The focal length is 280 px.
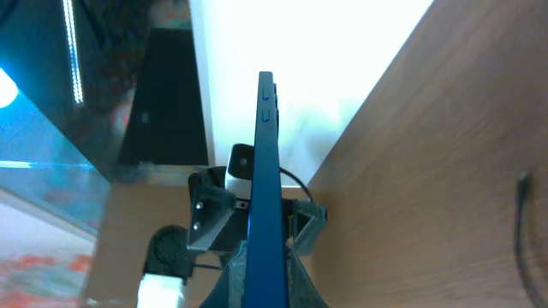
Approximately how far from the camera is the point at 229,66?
56.2 centimetres

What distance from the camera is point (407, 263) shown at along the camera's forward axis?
468 mm

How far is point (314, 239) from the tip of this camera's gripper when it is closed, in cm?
21.8

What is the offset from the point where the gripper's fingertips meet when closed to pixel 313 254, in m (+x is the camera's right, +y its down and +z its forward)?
(0.150, 0.324, 0.889)

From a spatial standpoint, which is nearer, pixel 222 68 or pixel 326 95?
pixel 222 68

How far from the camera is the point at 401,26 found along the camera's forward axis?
482mm

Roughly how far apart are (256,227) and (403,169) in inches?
18.90

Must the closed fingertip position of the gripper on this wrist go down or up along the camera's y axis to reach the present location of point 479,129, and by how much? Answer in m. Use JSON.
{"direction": "up", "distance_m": 0.064}

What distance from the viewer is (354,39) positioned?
0.507 m

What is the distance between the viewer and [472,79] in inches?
14.10

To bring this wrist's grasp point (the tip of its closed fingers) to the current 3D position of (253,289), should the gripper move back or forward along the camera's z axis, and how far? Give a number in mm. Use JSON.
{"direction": "back", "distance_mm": 33}

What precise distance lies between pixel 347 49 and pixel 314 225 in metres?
0.374

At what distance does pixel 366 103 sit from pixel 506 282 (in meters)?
0.432

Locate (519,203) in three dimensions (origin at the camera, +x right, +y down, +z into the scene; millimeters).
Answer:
(261, 53, 290)

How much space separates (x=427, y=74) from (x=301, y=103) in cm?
29.0

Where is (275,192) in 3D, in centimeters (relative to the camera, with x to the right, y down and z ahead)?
(0.1, 1.2, 8.7)

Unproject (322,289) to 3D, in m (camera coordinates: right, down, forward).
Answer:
(0.161, 0.431, 0.874)

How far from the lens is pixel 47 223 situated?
1133 mm

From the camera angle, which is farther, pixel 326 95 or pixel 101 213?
pixel 101 213

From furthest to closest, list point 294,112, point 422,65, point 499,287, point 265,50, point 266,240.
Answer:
point 294,112
point 265,50
point 422,65
point 499,287
point 266,240

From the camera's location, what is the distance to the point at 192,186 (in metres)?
0.410

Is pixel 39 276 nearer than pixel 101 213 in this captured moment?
No

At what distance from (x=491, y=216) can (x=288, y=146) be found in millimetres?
578

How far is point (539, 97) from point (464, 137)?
3.80 inches

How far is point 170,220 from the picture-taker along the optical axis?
3.458 feet

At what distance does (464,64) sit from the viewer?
1.214 feet

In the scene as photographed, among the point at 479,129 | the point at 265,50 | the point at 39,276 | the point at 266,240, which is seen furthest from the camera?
the point at 39,276
